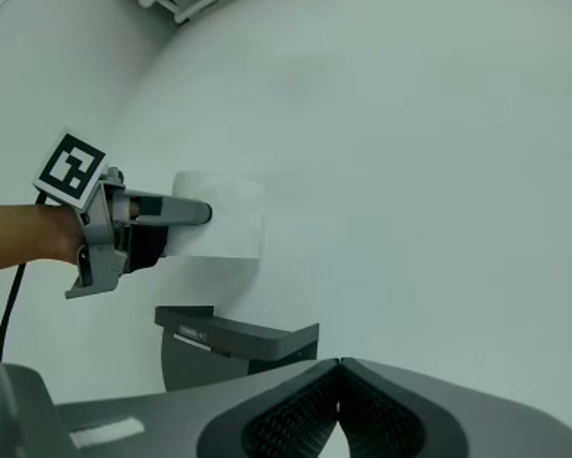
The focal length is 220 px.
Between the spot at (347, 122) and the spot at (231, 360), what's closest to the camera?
the spot at (231, 360)
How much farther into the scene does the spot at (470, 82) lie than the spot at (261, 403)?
approx. 18.2 cm
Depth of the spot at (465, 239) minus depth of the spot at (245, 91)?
approx. -30.9 cm
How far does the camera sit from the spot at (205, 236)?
approx. 26.9 cm
